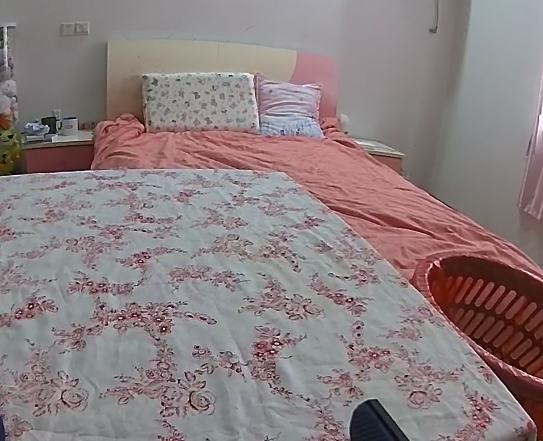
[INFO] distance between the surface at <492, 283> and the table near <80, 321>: 2 ft.
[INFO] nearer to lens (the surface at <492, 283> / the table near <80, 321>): The table near <80, 321>.
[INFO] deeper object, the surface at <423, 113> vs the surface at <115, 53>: The surface at <423, 113>.
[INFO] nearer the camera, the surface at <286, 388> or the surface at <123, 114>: The surface at <286, 388>.
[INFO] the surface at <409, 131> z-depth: 11 ft.
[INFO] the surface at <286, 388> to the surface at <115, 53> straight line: 8 ft.
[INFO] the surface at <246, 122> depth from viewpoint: 8 ft.
